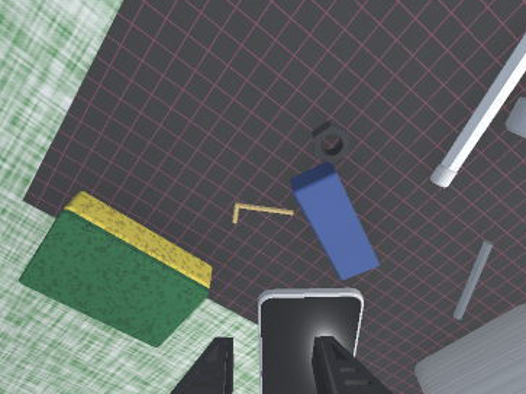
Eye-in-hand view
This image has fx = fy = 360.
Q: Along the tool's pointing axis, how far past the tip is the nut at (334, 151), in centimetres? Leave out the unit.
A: 10.7
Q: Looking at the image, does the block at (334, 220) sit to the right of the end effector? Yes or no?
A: Yes
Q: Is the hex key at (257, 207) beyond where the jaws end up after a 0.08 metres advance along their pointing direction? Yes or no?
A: Yes
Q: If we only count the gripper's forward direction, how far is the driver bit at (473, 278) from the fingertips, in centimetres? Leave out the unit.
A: 10.7
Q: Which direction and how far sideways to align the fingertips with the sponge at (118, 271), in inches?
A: left: 3.4
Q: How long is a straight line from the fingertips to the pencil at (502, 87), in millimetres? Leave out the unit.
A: 173
